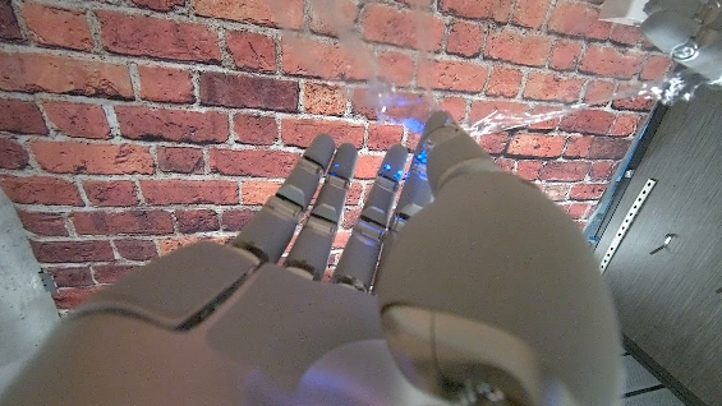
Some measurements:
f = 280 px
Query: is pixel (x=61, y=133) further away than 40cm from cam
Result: Yes
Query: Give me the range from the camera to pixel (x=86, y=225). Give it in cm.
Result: 62.9cm
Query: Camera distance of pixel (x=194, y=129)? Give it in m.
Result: 0.588m
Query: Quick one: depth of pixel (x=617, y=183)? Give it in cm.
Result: 180.9cm
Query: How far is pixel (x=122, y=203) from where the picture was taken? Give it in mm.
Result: 621mm
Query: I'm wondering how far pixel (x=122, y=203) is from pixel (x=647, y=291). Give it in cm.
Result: 249.6cm
